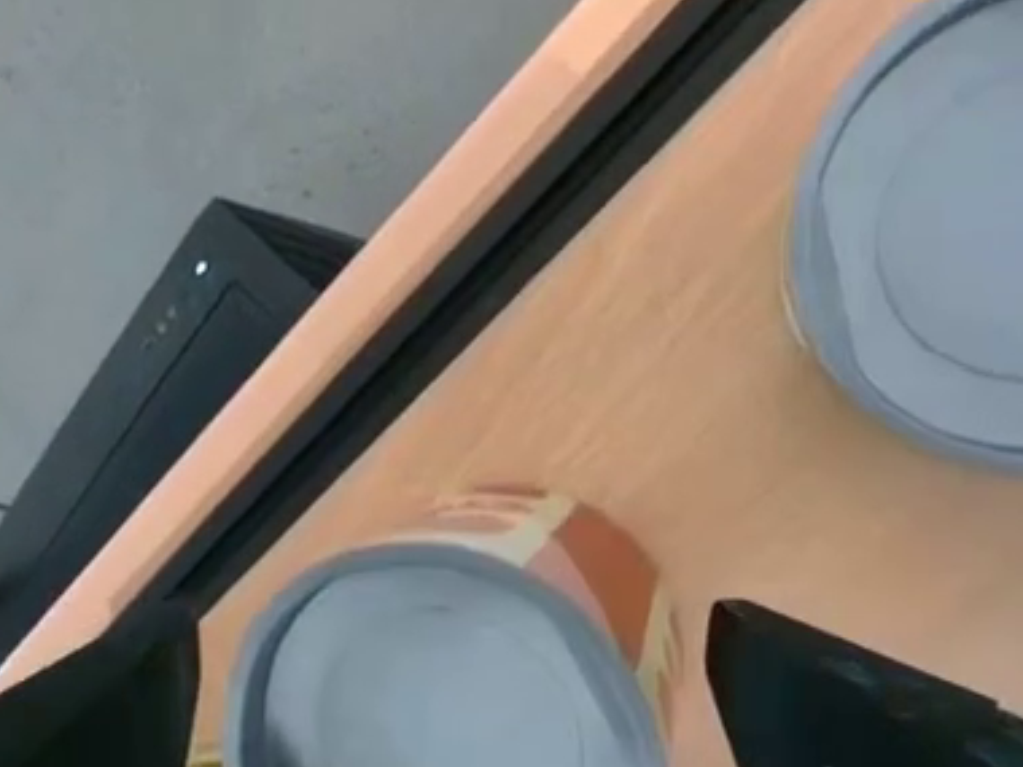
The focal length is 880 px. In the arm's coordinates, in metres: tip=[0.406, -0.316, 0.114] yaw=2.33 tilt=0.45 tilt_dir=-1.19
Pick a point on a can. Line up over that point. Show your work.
Can: pixel (445, 754)
Going straight down, the gripper lands at: (511, 588)
Gap right in the image ≈ -0.009 m
Gap up in the image ≈ -0.026 m
Image right, in the arm's axes = (cos(yaw), sin(yaw)) = (cos(2.33), sin(2.33)) = (-0.688, 0.725)
Image up, in the arm's axes = (-sin(yaw), cos(yaw)) = (-0.725, -0.688)
Move = gap right × image right + gap up × image up = -0.009 × (-0.688, 0.725) + (-0.026) × (-0.725, -0.688) = (0.025, 0.011) m
Target = tip + move = (0.406, -0.316) + (0.025, 0.011) = (0.431, -0.305) m
Distance to move = √(0.025² + 0.011²) = 0.027 m
Lined up before moving (within 0.02 m)? 0.027 ≥ 0.02, so no
